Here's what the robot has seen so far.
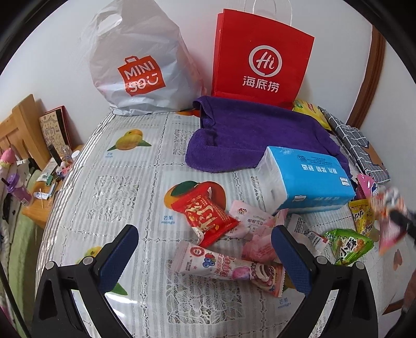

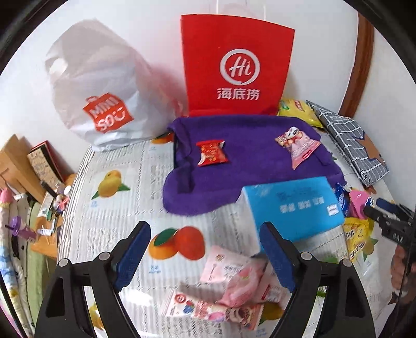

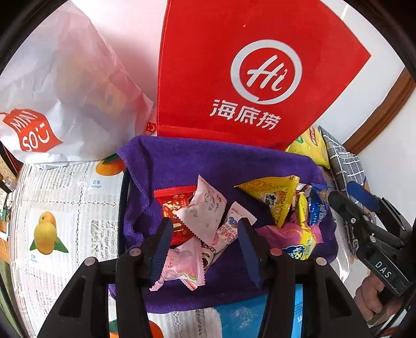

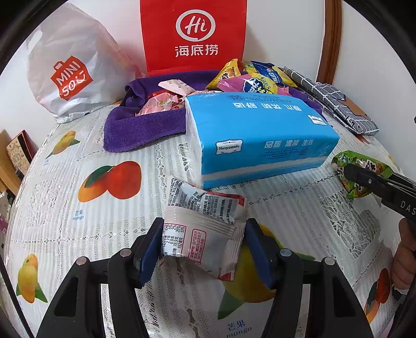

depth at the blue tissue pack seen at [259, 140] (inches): 4.3
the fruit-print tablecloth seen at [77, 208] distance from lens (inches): 5.1
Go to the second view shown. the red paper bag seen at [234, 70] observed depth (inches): 10.6
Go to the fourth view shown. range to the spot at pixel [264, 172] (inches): 5.7
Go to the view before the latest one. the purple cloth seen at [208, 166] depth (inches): 9.4
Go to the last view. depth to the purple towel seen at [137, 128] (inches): 6.5
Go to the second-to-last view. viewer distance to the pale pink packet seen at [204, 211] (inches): 6.7
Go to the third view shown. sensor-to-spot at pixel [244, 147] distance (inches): 9.3
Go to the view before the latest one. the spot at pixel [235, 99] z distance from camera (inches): 6.7
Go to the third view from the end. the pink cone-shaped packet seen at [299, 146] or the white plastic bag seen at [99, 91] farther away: pink cone-shaped packet
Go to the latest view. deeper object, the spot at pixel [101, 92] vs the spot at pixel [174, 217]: spot at pixel [101, 92]
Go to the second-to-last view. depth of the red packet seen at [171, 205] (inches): 7.2
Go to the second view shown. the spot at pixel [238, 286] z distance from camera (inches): 5.7
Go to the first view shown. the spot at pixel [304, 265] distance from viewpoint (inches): 2.4
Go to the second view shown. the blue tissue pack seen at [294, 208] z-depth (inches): 7.1
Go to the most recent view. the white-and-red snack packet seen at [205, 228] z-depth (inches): 3.9
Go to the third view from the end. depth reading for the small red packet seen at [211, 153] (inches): 11.5
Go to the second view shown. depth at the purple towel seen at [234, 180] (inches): 11.0
